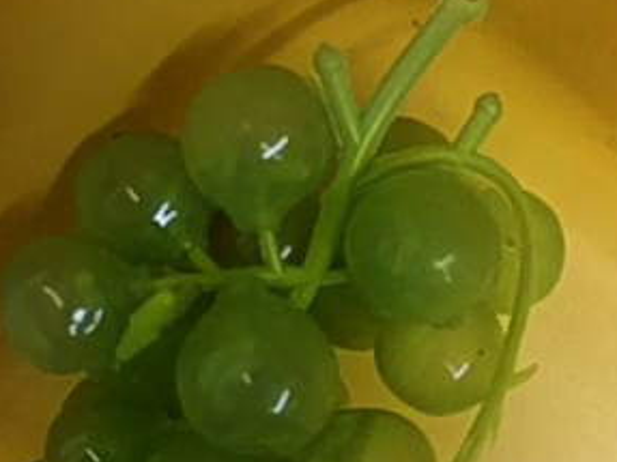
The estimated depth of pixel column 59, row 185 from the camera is 93 mm.
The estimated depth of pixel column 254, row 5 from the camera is 84 mm.
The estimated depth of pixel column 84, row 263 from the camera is 88 mm.
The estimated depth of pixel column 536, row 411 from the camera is 120 mm.
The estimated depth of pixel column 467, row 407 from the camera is 95 mm.
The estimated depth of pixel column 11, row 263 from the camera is 89 mm.
